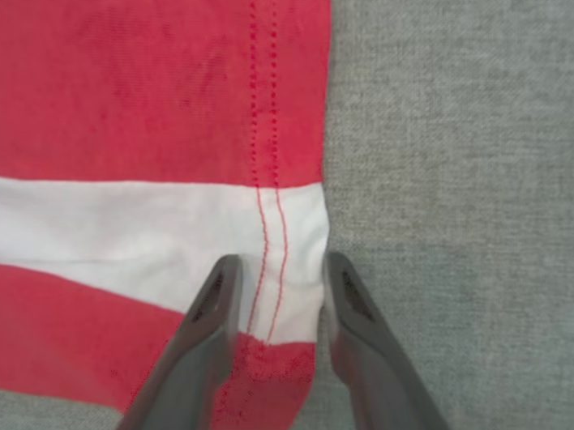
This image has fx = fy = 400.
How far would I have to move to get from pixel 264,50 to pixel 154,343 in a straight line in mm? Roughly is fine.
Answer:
I'd say 82 mm.
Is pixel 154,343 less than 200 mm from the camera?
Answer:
yes
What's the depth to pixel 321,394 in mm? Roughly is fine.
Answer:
Roughly 108 mm.
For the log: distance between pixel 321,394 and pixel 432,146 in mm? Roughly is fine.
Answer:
I get 72 mm.
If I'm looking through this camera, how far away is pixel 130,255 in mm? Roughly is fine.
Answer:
I'd say 109 mm.
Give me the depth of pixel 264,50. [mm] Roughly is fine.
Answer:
97 mm.
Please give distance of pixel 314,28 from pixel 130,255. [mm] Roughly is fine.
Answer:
Estimated: 76 mm.
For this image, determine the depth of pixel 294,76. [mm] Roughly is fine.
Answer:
Close to 99 mm.
